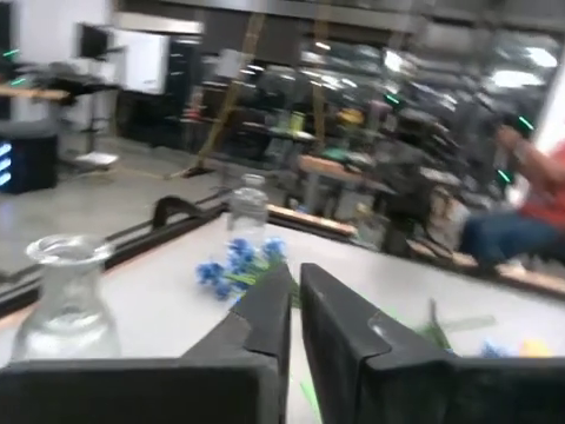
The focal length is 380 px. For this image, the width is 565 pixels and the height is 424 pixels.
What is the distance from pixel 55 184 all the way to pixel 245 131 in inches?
81.69

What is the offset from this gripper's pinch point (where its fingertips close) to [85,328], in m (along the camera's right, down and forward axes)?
(-0.138, 0.059, 0.140)

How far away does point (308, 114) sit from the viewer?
14.079ft

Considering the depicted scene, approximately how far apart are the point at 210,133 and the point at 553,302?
423.2 cm

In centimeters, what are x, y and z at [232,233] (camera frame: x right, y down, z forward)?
(-8.8, 3.8, 66.3)

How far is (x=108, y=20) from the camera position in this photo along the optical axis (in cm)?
467.8

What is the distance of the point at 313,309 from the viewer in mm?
86

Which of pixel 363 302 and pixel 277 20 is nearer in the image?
pixel 363 302

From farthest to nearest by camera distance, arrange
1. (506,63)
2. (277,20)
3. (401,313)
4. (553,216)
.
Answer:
(277,20), (506,63), (553,216), (401,313)

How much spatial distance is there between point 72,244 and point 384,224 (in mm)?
643

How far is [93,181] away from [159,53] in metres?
1.807

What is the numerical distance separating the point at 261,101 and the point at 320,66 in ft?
2.525

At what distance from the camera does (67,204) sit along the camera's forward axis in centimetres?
309.9

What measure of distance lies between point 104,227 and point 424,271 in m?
2.632

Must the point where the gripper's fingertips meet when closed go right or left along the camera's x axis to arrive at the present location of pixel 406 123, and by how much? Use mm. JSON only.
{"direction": "right", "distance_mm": 181}

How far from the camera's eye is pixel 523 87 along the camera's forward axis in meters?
3.790

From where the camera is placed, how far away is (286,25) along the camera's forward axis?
4.322 meters

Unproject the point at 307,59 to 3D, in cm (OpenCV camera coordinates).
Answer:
(27.8, -172.1, 433.6)

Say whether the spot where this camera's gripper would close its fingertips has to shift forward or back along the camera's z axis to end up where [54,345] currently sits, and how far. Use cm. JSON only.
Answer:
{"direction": "forward", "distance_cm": 13.3}

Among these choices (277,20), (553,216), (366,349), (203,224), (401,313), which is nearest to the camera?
(366,349)

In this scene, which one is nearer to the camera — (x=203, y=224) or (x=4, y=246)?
(x=203, y=224)

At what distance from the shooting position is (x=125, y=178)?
4118mm

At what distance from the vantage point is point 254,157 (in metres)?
4.507

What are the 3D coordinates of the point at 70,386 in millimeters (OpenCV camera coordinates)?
(-20, 16, 34)

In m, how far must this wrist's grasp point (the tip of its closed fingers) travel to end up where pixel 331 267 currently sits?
0.547

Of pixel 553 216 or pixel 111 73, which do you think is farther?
pixel 111 73

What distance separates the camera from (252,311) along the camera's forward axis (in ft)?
0.244
